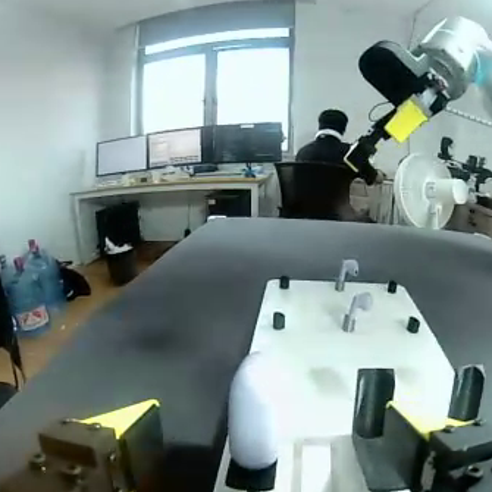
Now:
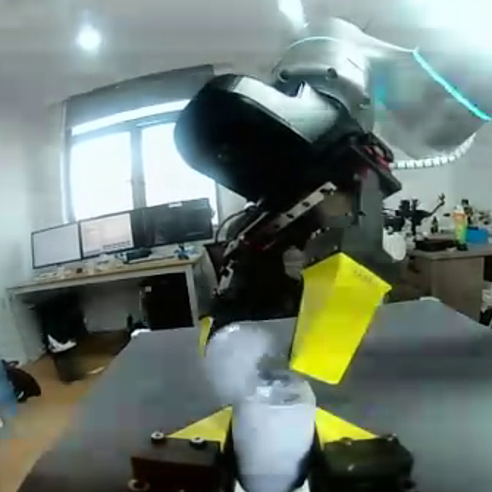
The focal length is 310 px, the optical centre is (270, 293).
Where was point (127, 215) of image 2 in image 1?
[197, 131]
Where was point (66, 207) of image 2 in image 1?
[135, 121]
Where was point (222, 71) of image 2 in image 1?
[305, 6]
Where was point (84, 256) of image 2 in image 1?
[150, 166]
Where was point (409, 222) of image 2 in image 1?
[473, 178]
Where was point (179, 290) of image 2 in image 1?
[242, 206]
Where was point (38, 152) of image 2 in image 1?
[108, 69]
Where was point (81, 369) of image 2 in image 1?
[133, 272]
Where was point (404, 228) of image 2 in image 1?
[469, 182]
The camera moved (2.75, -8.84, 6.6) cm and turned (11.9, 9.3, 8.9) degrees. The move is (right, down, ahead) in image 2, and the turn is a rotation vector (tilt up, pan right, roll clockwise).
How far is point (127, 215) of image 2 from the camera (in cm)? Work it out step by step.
Match in image 1: (197, 131)
Lens distortion: too large to triangulate
Depth: about 234.8 cm
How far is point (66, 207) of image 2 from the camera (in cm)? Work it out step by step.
Match in image 1: (135, 121)
Lens distortion: too large to triangulate
Depth: about 255.9 cm
